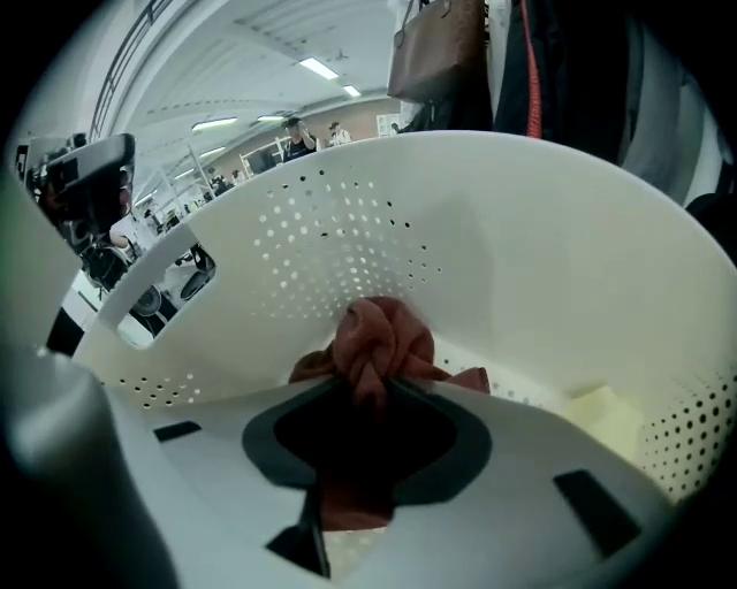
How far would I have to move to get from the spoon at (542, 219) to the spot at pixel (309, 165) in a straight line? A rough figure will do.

No spoon visible

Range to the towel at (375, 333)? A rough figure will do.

0.10 m

